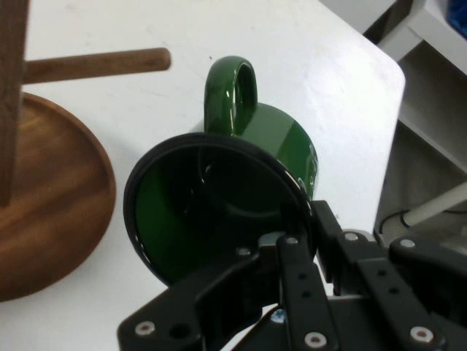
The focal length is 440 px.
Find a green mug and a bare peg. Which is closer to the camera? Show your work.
Green mug: pixel (219, 212), depth ≈ 24.1 cm
Bare peg: pixel (94, 64), depth ≈ 18.1 cm
Compare the depths: 18.1 < 24.1
Answer: bare peg
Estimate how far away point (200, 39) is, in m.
0.44
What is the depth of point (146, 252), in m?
0.21
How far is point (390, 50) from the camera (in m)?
1.02
